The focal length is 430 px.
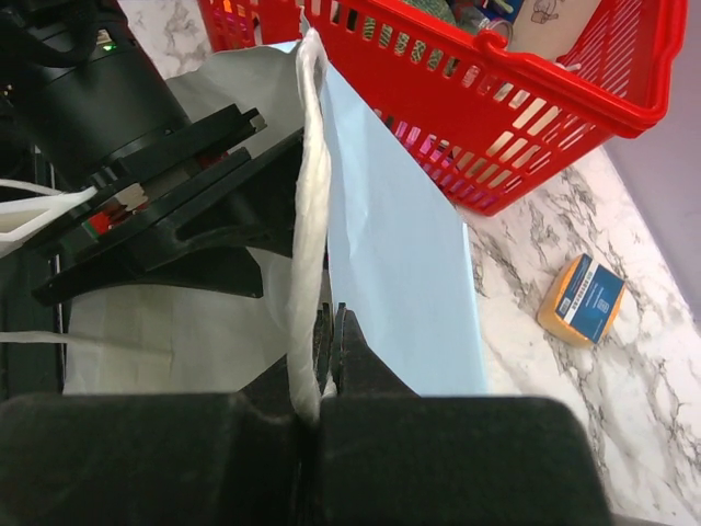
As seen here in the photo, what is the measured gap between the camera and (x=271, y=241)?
172mm

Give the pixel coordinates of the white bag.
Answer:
(405, 274)

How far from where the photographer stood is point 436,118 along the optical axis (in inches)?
16.78

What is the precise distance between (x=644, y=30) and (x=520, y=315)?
0.315 meters

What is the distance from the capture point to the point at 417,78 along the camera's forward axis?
15.37 inches

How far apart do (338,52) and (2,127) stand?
0.338 m

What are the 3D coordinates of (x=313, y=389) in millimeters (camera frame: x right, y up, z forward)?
(-8, -24, 82)

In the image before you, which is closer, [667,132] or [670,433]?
[670,433]

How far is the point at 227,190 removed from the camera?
0.144 meters

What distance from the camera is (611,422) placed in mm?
488

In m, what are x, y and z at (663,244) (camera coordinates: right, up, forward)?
(0.437, 0.029, 0.600)

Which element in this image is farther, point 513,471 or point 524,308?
point 524,308

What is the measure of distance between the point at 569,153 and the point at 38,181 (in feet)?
1.770

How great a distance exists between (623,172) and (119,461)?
2.479ft

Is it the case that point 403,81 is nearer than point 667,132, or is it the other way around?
point 403,81

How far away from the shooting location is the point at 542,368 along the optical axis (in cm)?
49.7

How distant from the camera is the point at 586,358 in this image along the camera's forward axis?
513 mm

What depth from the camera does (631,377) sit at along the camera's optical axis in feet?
1.689
